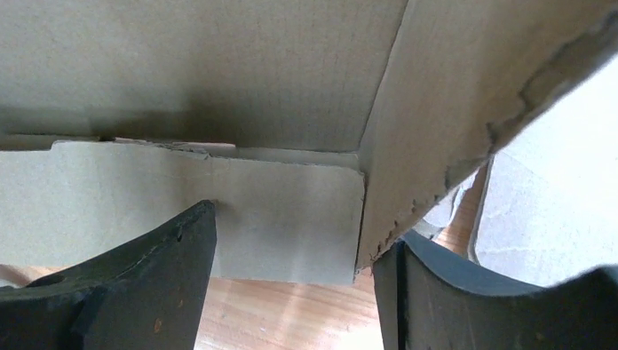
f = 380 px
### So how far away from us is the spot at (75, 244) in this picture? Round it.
15 cm

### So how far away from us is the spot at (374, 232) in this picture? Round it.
12 cm

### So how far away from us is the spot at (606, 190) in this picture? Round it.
18 cm

